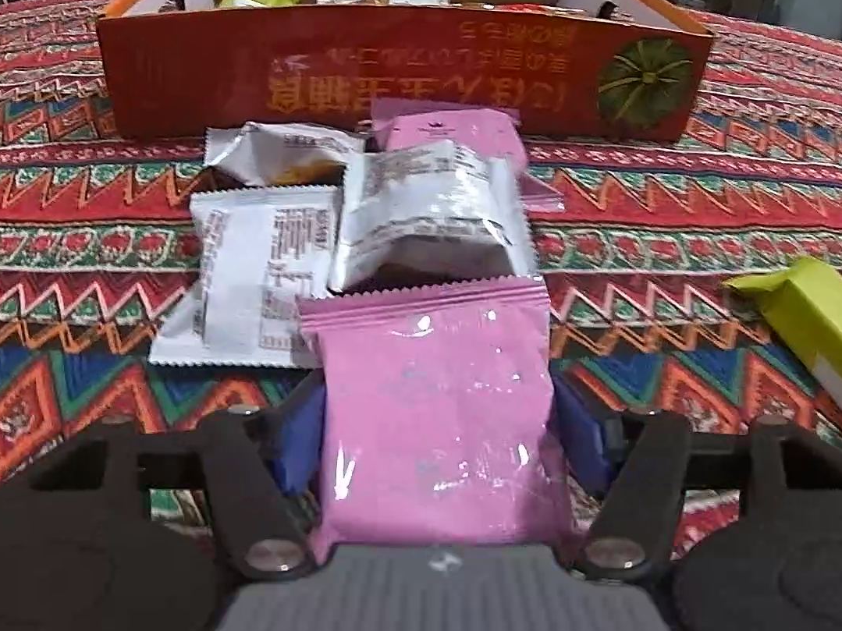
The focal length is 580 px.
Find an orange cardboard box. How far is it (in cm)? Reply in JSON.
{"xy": [193, 69], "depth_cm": 25.6}
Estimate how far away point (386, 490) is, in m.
0.118
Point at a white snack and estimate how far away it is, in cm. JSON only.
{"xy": [267, 241], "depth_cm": 19.6}
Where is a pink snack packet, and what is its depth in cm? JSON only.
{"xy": [436, 442], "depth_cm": 12.6}
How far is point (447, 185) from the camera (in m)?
0.195
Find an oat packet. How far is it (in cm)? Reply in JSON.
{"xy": [428, 213], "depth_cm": 19.1}
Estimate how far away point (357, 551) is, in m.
0.061
